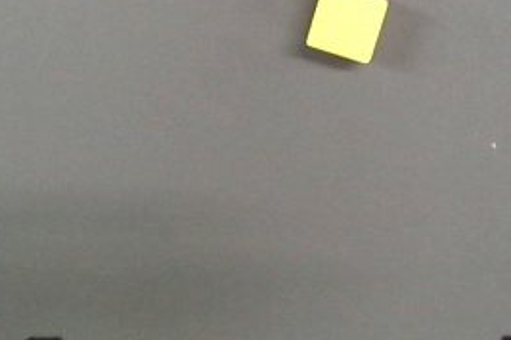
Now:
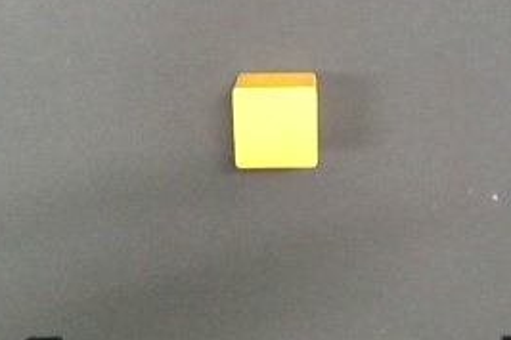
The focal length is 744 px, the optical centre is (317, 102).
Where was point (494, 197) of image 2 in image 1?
[493, 145]
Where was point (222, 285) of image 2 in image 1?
[254, 148]
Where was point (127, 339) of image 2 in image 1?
[162, 169]
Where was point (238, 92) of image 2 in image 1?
out of view
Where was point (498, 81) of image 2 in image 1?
out of view
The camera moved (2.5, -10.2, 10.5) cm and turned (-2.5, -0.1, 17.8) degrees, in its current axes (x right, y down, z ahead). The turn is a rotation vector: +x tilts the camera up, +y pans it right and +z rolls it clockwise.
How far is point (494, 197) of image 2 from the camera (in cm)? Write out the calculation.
Same point in image 1: (493, 145)
Lens distortion: small
Without the rotation = (493, 145) rotated by (2.5, 0.1, -17.8) degrees = (494, 57)
Shift in y = 57 - 197 = -140 px
Pixels from centre = 57 - 102 = -45 px
Depth = (focal length * move down - pixels from centre * move ahead) / shift = (744 * (-10.2) - (-45) * 10.5) / (-140) = (-7588.8 - (-472.5)) / (-140) = -7116.3 / (-140) = 50.8 cm
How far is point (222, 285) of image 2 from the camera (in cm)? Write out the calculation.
Same point in image 1: (254, 148)
Lens distortion: small
Without the rotation = (254, 148) rotated by (2.5, 0.1, -17.8) degrees = (267, 133)
Shift in y = 133 - 285 = -152 px
Pixels from centre = 133 - 102 = 31 px
Depth = (focal length * move down - pixels from centre * move ahead) / shift = (744 * (-10.2) - 31 * 10.5) / (-152) = (-7588.8 - 325.5) / (-152) = -7914.3 / (-152) = 52.1 cm
